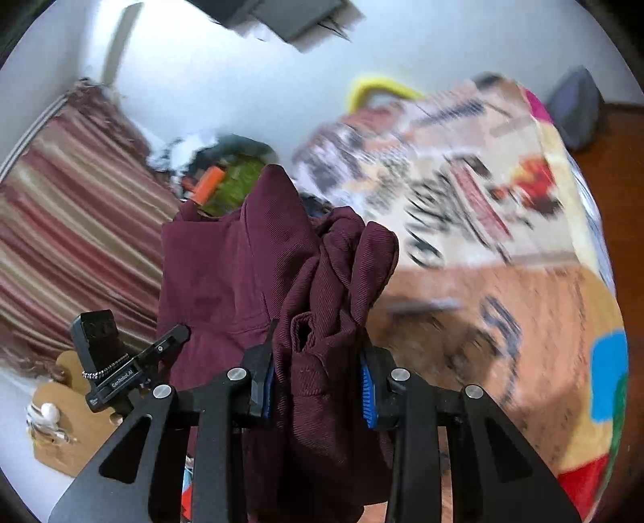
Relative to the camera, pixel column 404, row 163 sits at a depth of 515 millimetres.
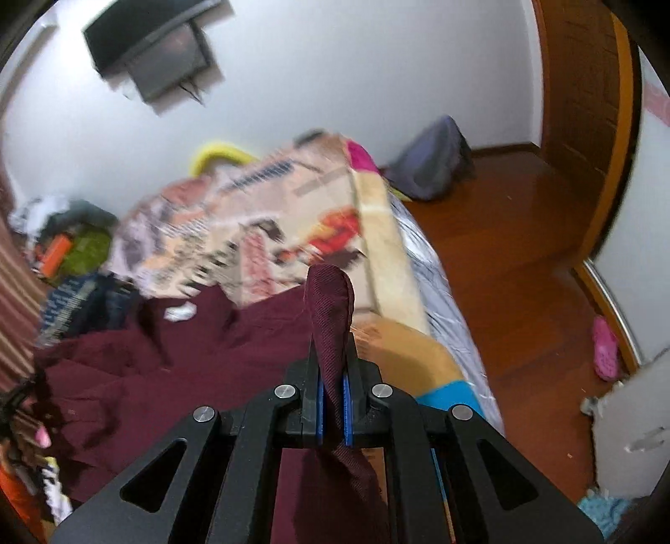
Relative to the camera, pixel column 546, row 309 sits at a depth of 677 millimetres.
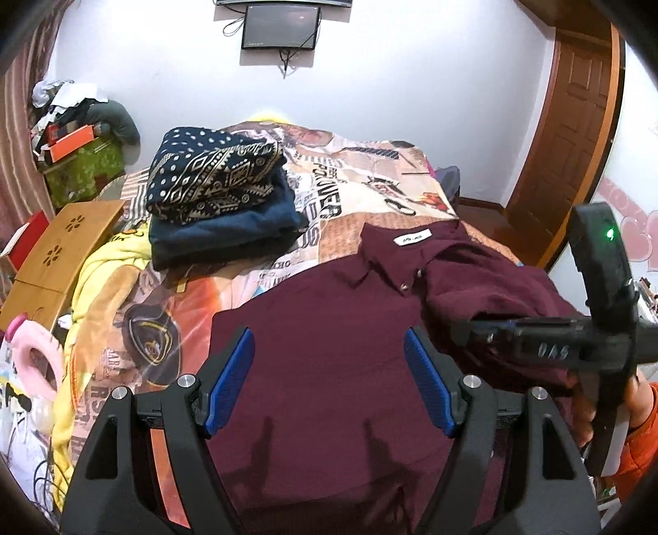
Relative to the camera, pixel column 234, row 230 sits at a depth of 343 millimetres.
